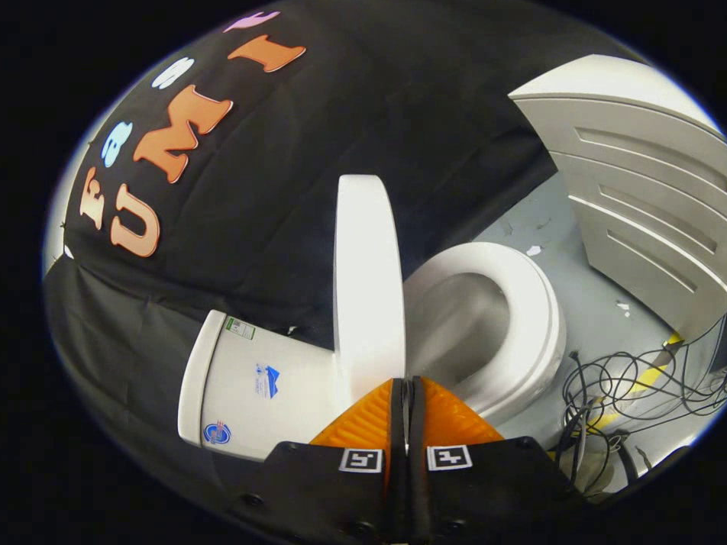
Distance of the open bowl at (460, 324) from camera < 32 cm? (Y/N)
N.

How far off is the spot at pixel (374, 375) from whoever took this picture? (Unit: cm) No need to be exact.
~13 cm.

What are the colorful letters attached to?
The black cloth wall

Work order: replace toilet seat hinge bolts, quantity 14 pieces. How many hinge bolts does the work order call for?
14 pieces

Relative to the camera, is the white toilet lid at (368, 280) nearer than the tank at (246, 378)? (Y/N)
Y.

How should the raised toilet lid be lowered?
Slowly and gently, without slamming it

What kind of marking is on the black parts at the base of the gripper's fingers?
Square black-and-white markers

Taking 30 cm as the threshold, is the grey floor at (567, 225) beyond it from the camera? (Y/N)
Y.

